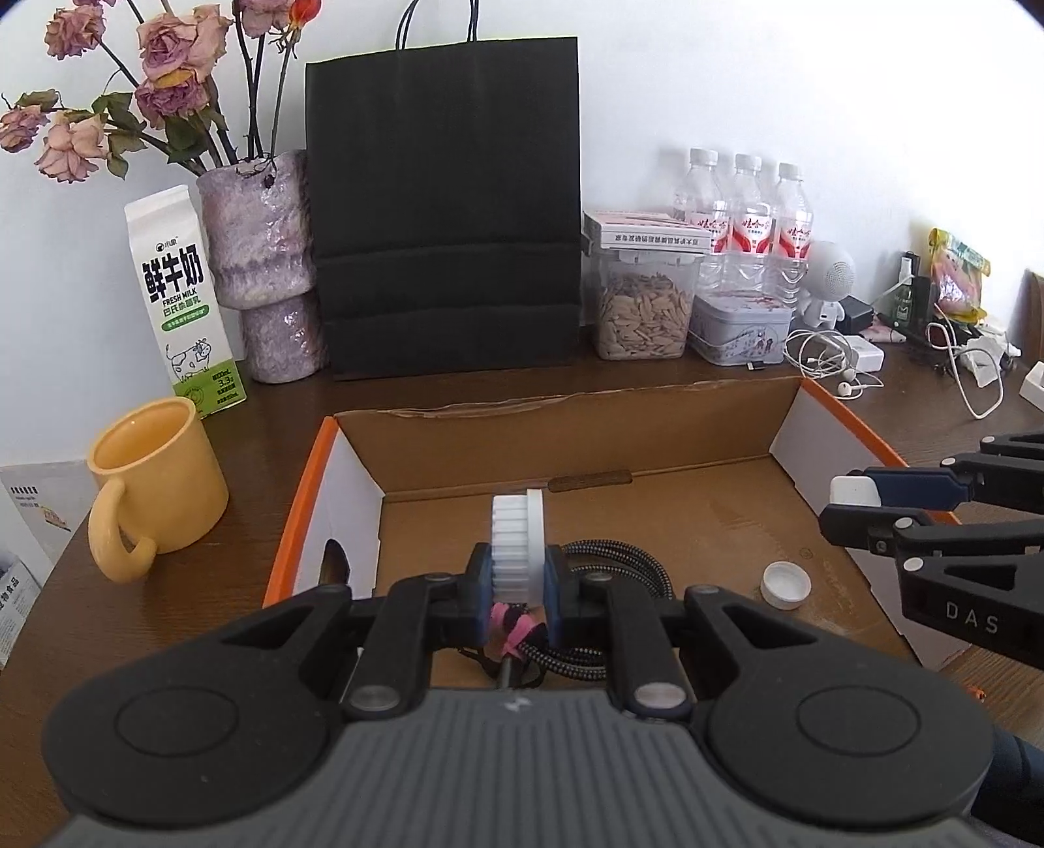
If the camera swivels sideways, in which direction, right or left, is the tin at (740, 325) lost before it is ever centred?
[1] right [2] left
2
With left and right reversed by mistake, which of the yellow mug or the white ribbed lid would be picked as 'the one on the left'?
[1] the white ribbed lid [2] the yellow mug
1
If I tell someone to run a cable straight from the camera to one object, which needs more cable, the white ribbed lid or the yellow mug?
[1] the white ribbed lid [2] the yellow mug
2
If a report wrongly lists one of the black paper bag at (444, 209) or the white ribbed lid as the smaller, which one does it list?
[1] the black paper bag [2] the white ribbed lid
1
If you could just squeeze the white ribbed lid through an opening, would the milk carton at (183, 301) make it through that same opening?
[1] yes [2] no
2
